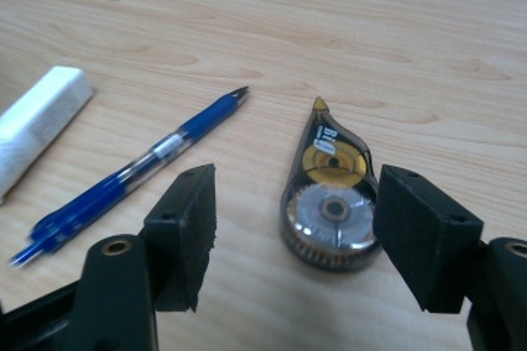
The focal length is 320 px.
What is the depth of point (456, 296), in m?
0.072
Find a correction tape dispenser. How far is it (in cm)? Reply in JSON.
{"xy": [330, 201], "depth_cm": 14.1}
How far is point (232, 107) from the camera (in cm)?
18.9
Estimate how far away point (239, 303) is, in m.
0.128
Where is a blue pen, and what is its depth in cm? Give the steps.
Pixel: (141, 165)
Edges: (11, 260), (242, 103)
Size in pixels = √((242 - 11)² + (260 - 103)²) = 279 px
Real size ≈ 13.8 cm
Distance from the camera = focal length · real size / size in pixels = 320 · 13.8 / 279 = 15.8 cm
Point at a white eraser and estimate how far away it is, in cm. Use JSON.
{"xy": [21, 135], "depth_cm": 15.7}
